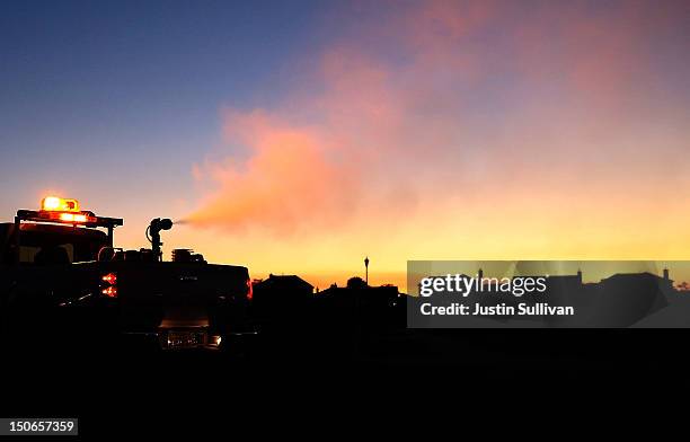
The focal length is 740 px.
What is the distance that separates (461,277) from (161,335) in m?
68.3

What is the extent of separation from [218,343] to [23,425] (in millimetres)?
2041

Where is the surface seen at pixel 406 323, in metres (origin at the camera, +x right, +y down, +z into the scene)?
(4.35, 7.23, 52.44)

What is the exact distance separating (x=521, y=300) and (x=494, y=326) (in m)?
26.7

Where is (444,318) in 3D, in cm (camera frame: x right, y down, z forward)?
(821, 803, 6094)

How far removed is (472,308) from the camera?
78062 millimetres

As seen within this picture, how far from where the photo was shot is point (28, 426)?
648 centimetres

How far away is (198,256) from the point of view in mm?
9008

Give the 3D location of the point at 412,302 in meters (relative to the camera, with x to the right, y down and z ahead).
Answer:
(7.17, 8.74, 79.12)

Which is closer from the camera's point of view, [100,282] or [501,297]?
[100,282]

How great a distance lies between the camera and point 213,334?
780cm

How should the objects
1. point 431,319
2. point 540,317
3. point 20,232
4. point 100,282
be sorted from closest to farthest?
point 100,282
point 20,232
point 431,319
point 540,317

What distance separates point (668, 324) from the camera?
6650 centimetres

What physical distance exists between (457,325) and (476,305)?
30366mm

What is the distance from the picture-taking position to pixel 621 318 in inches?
3105

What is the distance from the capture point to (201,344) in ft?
25.2

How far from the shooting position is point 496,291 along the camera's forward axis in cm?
7050

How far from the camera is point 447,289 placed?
6900 cm

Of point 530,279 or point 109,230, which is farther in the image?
point 530,279

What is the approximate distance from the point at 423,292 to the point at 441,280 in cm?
934

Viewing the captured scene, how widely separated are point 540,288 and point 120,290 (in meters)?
75.0

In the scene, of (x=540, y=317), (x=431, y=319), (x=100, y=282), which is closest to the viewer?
(x=100, y=282)

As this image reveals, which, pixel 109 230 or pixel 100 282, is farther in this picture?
pixel 109 230
